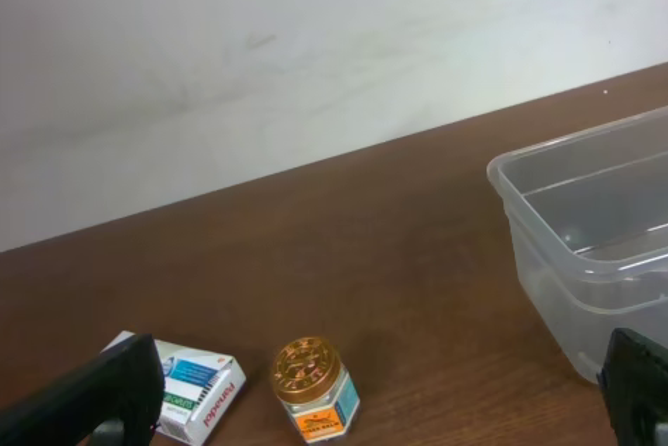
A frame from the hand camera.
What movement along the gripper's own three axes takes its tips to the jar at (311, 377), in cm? left: 4.2 centimeters, then down: 13.1 centimeters, then forward: 11.1 centimeters
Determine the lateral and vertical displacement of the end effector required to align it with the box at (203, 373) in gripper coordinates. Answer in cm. left: 12.2 centimeters, then down: 16.7 centimeters
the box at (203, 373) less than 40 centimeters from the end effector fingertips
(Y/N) Y
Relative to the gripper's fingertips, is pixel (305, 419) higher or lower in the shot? lower
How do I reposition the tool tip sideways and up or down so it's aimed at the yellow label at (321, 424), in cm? left: 3.7 centimeters, then down: 16.2 centimeters
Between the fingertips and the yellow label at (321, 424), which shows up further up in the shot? the fingertips
